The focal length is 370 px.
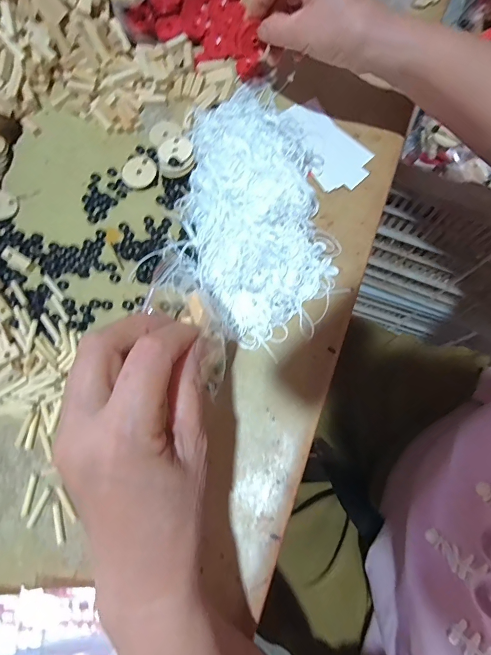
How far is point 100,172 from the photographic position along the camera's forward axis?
1.265 feet

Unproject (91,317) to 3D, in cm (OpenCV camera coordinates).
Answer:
(-14.2, -0.9, 34.1)

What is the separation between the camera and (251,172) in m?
0.34

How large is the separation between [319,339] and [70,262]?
0.808 ft

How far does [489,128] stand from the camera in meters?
0.30

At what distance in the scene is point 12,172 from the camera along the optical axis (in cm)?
38.9

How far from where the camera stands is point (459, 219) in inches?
20.16

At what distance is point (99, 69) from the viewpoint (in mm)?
404

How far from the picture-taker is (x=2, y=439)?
31.4 centimetres

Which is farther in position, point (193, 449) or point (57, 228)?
point (57, 228)

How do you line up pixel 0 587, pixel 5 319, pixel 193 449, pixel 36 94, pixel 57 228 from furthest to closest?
pixel 36 94 → pixel 57 228 → pixel 5 319 → pixel 0 587 → pixel 193 449

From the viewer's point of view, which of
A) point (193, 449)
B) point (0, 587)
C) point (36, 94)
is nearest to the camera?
point (193, 449)

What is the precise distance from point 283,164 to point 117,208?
0.554ft

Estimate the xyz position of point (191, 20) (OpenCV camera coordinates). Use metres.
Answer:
(-0.060, -0.340, 0.412)

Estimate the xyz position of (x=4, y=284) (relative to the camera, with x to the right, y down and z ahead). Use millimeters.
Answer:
(-226, -40, 350)

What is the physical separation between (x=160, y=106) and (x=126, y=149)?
6.3 cm

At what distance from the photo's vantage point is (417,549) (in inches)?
11.54

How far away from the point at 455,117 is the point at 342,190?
105mm

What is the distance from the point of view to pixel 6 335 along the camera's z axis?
32.7cm

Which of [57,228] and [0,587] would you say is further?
[57,228]

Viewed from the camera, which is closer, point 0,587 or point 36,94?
point 0,587

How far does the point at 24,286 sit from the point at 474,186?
0.54m
